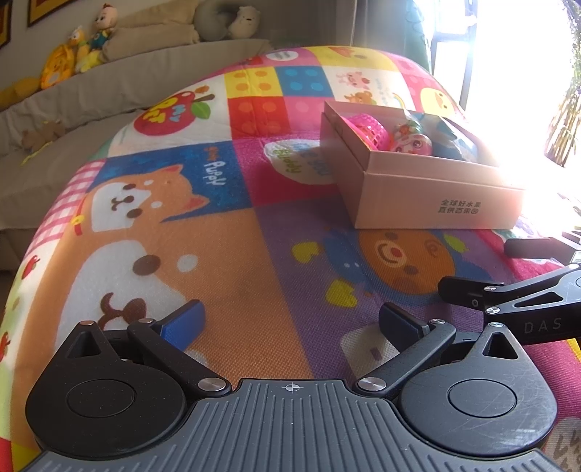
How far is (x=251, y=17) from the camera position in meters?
0.934

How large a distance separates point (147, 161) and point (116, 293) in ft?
0.789

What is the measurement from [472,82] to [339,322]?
3.119 metres

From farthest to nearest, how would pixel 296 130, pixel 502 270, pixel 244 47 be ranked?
1. pixel 244 47
2. pixel 296 130
3. pixel 502 270

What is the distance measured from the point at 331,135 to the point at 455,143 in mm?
140

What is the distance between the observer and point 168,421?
0.044 m

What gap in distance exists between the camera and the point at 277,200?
0.255 m

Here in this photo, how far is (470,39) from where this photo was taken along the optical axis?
66.20 inches

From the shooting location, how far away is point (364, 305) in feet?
0.535

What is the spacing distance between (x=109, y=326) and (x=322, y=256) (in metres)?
0.156

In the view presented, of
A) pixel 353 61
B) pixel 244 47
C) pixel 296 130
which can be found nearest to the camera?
pixel 296 130

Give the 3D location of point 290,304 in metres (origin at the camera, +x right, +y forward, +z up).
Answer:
(-0.001, 0.163, -0.040)

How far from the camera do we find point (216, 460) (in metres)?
0.036

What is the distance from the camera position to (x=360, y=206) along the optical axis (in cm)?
20.6

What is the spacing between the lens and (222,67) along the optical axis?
38.19 inches

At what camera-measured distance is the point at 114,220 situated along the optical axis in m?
0.224

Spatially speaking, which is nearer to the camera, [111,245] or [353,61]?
[111,245]

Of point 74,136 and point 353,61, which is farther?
point 74,136

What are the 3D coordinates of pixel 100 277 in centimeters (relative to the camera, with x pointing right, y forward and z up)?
(-14.5, 16.7, -2.9)

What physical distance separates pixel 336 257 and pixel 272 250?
0.047 meters

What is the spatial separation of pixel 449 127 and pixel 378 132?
87mm

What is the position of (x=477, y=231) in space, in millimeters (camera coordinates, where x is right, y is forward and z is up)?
(188, 228, 9)

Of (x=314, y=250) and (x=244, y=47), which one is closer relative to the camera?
(x=314, y=250)
